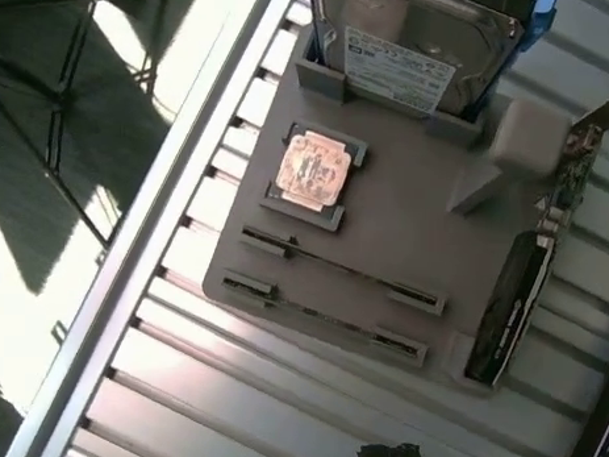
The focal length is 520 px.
is a 3 inches opening between the fingers wide enough for the processor chip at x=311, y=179?
Yes.

Is the processor chip to the left or right of the hard drive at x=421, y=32 in the image?
Left.

which way does the hard drive move in the image to get to the processor chip, up or down?
Down.

